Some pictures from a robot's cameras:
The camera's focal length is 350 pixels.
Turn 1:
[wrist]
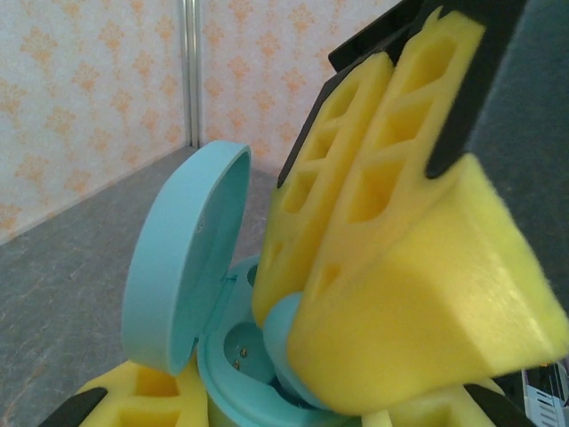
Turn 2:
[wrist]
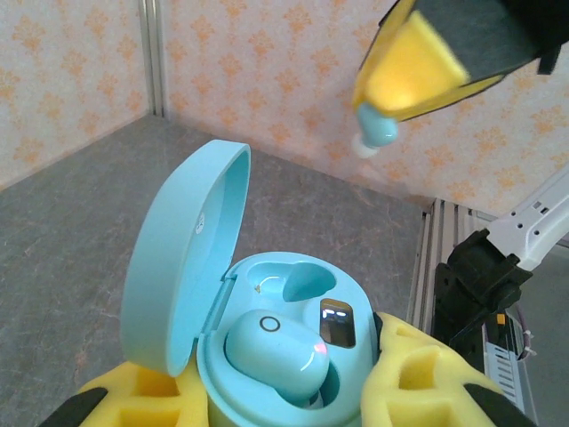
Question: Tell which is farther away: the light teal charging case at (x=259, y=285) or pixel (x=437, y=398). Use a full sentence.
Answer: From the camera's viewpoint, the farther of the light teal charging case at (x=259, y=285) and pixel (x=437, y=398) is the light teal charging case at (x=259, y=285).

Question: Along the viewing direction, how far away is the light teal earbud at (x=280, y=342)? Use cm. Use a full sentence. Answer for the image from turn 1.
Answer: Looking through the camera, the light teal earbud at (x=280, y=342) is about 5.6 cm away.

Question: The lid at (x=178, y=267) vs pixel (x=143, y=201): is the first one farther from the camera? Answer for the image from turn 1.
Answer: no

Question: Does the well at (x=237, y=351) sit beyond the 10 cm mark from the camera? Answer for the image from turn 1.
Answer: no

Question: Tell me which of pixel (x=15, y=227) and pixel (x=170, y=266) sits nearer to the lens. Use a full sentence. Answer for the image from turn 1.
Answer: Of the two, pixel (x=15, y=227) and pixel (x=170, y=266), the one nearest the camera is pixel (x=170, y=266).

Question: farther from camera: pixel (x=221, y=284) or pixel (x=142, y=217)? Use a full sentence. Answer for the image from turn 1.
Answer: Of the two, pixel (x=221, y=284) and pixel (x=142, y=217), the farther is pixel (x=142, y=217).

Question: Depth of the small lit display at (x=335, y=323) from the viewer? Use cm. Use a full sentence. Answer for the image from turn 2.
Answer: The small lit display at (x=335, y=323) is at a depth of 8.1 cm.

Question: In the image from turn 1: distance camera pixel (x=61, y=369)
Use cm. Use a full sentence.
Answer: Pixel (x=61, y=369) lies at roughly 42.9 cm from the camera.

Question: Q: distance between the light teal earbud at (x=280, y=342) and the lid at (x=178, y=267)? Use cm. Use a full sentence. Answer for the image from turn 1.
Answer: The estimated distance from the lid at (x=178, y=267) to the light teal earbud at (x=280, y=342) is 2.0 cm.

